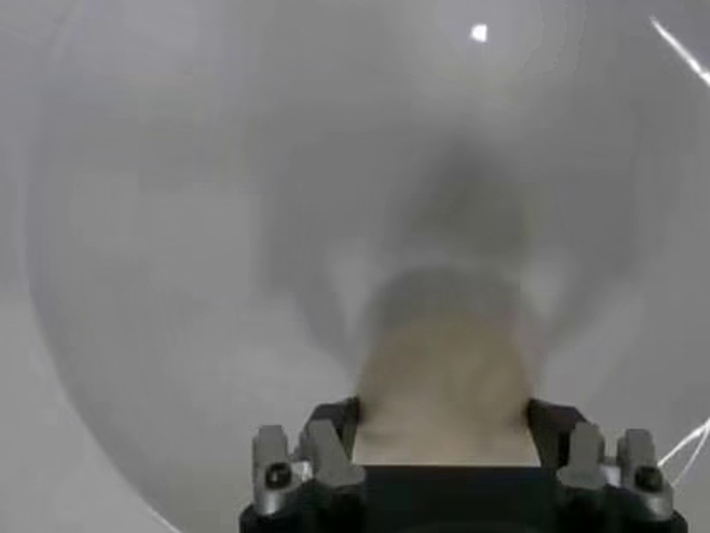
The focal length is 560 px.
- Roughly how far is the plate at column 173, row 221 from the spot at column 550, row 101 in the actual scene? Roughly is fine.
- Somewhere around 17 centimetres.
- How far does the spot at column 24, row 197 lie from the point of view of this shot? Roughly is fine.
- Roughly 23 centimetres.
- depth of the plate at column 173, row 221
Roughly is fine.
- It's 24 centimetres away.
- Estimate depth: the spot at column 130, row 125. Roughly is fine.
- 24 centimetres.
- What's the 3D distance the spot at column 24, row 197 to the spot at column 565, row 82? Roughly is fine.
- About 23 centimetres, straight-line.
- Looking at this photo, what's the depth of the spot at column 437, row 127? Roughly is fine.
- Somewhere near 24 centimetres.
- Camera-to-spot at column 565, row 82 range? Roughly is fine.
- Its depth is about 24 centimetres.
